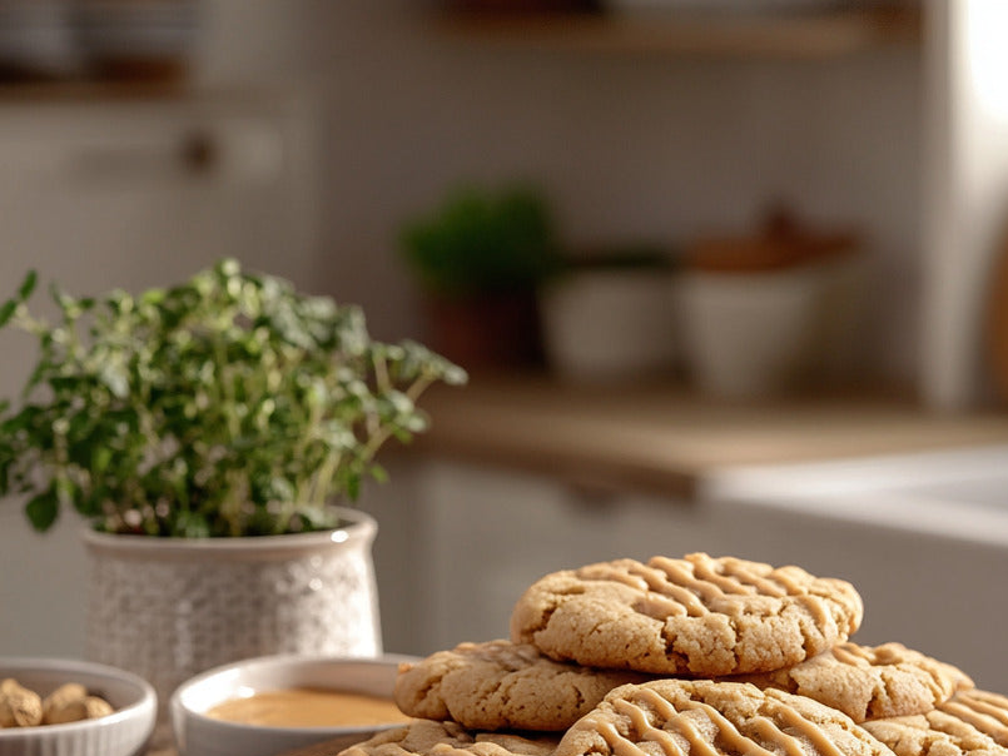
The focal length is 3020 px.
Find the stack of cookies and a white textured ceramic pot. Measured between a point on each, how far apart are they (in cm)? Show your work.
Stack of cookies: at (679, 739), depth ≈ 68.5 cm
White textured ceramic pot: at (231, 598), depth ≈ 87.2 cm
Offset across the image ≈ 13.1 cm
Depth offset = 87.2 - 68.5 = 18.7 cm
Total distance = √(offset across the image² + depth offset²) = √(13.1² + 18.7²) = 22.8 cm
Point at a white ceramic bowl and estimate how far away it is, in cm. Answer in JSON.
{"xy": [259, 677], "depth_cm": 84.0}
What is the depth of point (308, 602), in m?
0.882
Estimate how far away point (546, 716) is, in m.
0.712
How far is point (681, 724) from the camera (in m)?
0.689
